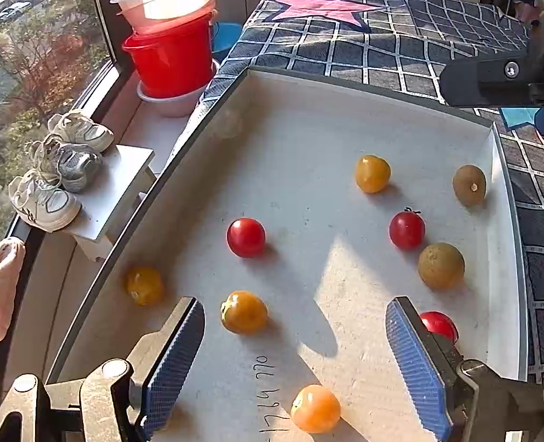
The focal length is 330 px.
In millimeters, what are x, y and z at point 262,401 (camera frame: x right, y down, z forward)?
(-5, 85, 141)

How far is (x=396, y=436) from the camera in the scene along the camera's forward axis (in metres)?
0.126

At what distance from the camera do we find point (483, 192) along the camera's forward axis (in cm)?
19.6

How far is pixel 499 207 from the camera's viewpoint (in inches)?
7.17

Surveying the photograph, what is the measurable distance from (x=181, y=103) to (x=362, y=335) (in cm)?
113.8

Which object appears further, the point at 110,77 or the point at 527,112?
the point at 110,77

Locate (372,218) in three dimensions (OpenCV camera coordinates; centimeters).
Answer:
(6.2, -0.2, 20.1)

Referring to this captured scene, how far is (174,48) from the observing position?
0.973m

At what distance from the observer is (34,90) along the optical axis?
790 mm

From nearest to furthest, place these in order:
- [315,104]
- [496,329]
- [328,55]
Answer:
[496,329] → [315,104] → [328,55]

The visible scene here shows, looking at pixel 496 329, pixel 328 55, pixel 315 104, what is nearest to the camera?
pixel 496 329

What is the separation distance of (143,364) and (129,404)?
12 mm

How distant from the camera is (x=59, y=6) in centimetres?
78.2

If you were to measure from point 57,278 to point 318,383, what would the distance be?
85.9cm

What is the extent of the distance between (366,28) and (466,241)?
33.4 cm

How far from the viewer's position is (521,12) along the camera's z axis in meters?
1.089

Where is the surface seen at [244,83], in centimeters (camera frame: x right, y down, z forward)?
(-2.3, -11.1, 25.3)

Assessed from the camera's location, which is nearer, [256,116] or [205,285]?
[205,285]

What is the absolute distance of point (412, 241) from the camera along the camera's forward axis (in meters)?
0.176

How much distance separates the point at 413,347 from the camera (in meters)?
0.086

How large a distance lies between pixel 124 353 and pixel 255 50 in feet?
1.083

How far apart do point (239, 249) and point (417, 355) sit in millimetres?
113
